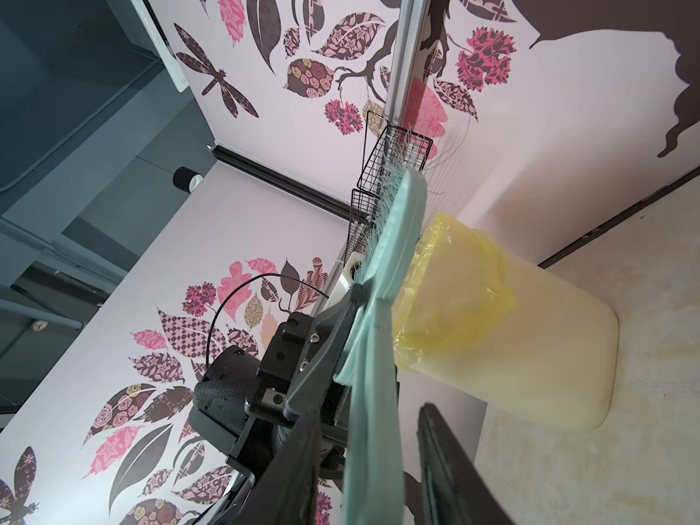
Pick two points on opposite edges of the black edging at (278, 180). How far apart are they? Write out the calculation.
Actual span ≈ 44.7 cm
Opposite edges: (212, 150), (349, 213)
Apparent span = √((349 − 212)² + (213 − 150)²) = 151 px
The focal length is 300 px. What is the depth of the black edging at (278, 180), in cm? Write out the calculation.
Depth = focal length × actual span ÷ apparent span = 300 × 44.7 ÷ 151 = 88.8 cm
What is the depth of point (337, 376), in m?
0.163
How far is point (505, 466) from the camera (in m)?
0.510
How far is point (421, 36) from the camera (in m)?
0.414
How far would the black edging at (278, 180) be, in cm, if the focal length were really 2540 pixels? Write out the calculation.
Depth = focal length × actual span ÷ apparent span = 2540 × 44.7 ÷ 151 = 751.9 cm
